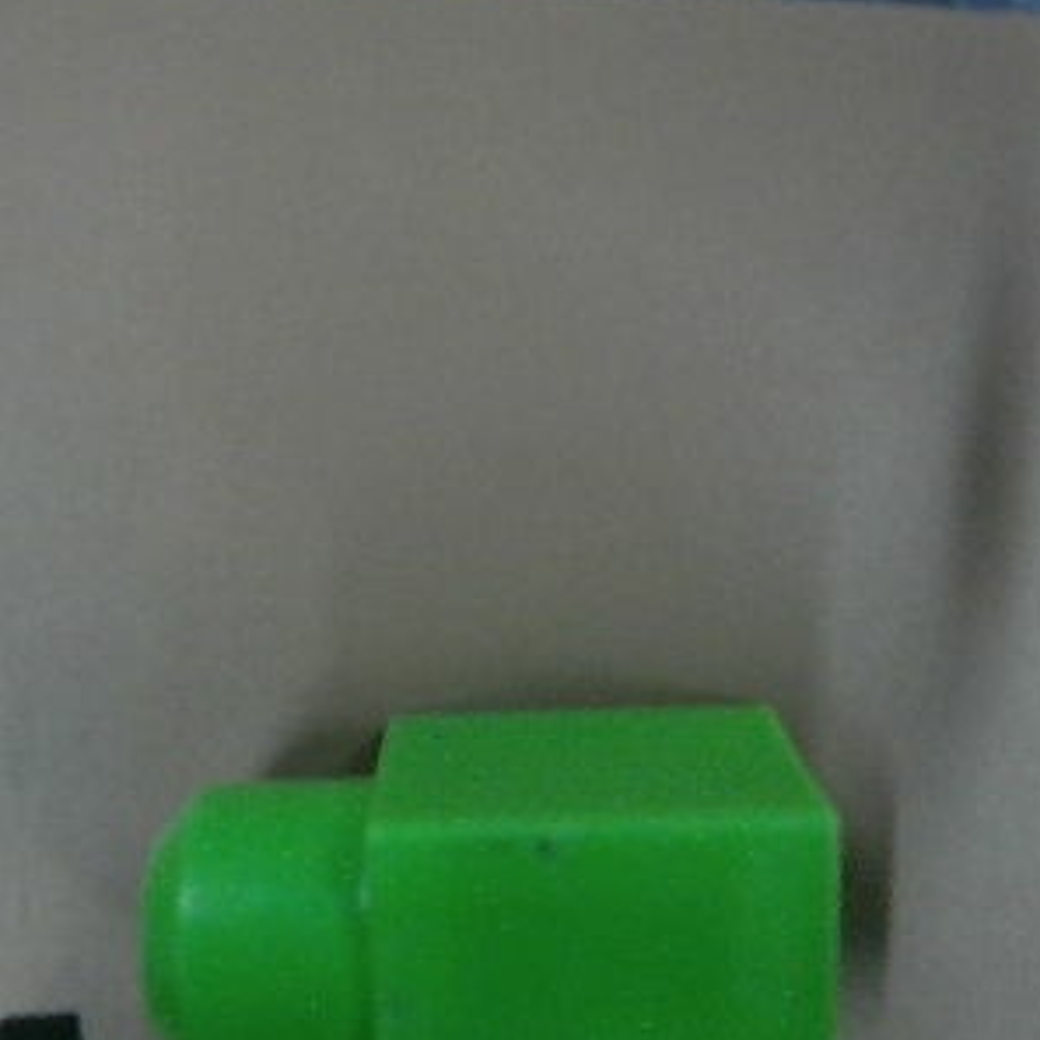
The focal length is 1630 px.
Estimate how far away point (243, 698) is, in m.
0.16
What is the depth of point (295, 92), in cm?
15.4
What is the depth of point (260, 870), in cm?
13.7
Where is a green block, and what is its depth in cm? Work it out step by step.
Position in the image: (551, 940)
Edge pixels: (152, 1003), (831, 1003)
Apparent span = 831 - 152 = 679 px
Actual span ≈ 5.7 cm
Depth = focal length * actual span / apparent span = 1630 * 5.7 / 679 = 13.7 cm
